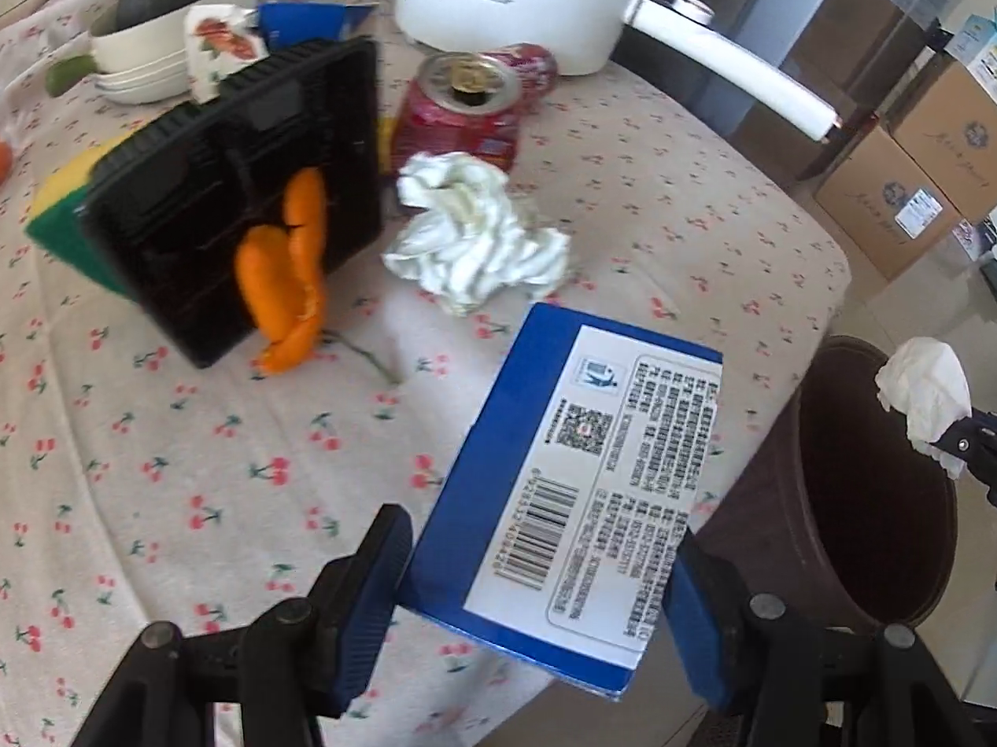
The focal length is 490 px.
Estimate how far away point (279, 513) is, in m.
0.169
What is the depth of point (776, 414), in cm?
24.9
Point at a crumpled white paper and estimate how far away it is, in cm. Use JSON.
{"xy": [481, 229], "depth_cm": 19.2}
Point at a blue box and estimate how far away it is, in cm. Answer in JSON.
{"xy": [579, 480], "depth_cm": 11.4}
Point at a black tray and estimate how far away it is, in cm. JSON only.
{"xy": [232, 159], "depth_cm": 12.9}
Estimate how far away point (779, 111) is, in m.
0.331
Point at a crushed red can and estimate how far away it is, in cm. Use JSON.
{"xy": [464, 110], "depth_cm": 17.9}
